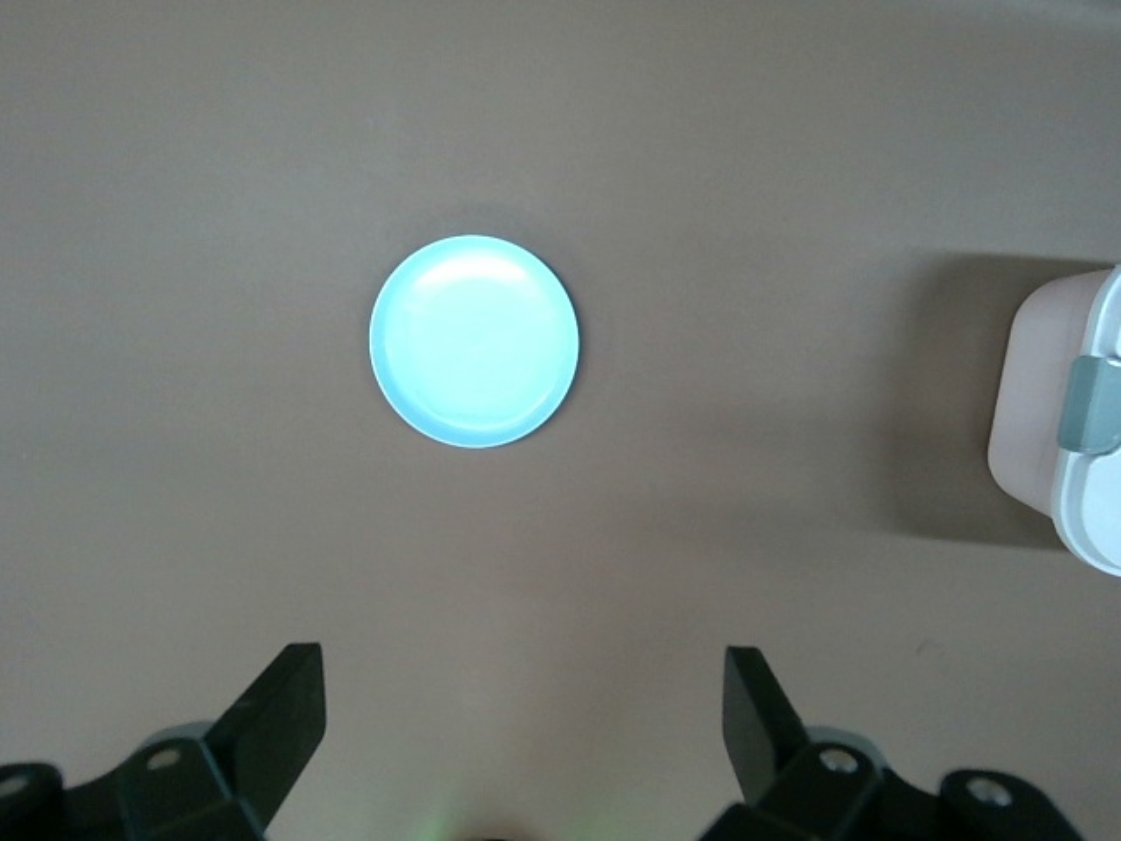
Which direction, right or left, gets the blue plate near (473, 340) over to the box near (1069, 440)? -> right
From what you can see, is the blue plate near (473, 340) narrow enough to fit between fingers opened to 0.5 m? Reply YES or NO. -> YES
